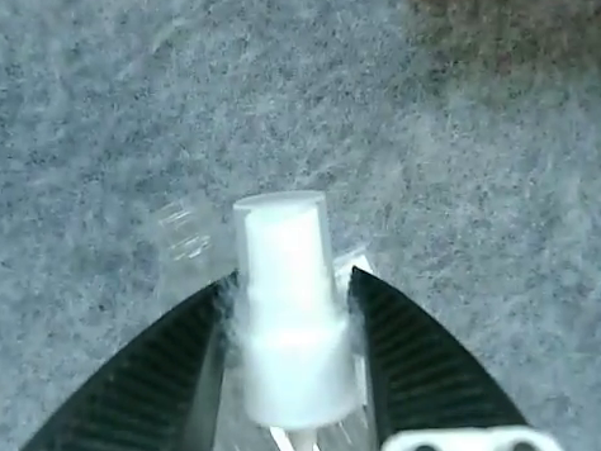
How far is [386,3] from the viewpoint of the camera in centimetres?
16.1

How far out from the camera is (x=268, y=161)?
0.167 m

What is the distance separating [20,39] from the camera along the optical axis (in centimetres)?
16.2

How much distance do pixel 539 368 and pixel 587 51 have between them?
0.092m

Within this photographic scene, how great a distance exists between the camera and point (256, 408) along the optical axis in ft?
0.399

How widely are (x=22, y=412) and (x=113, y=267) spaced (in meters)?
0.054

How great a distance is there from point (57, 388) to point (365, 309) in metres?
0.110

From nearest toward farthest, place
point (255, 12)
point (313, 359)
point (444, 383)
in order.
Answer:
point (444, 383) < point (313, 359) < point (255, 12)

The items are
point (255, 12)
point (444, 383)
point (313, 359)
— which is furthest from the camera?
point (255, 12)

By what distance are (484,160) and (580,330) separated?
0.189 feet

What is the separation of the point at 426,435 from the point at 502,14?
0.125 m

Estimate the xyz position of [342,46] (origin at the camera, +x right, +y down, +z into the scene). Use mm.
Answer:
(12, -51, 163)

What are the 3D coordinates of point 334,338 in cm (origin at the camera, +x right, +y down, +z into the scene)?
(0.7, 2.3, 11.8)

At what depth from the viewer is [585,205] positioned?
0.168 metres

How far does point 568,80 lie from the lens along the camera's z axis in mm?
164

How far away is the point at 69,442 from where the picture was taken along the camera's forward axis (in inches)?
3.25

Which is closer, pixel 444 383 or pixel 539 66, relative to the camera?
pixel 444 383

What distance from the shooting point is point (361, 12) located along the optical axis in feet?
0.530

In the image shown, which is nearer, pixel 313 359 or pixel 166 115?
pixel 313 359

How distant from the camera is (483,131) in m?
0.166

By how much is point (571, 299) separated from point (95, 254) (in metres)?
0.141

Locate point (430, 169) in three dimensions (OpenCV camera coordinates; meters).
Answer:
(0.038, -0.016, 0.167)
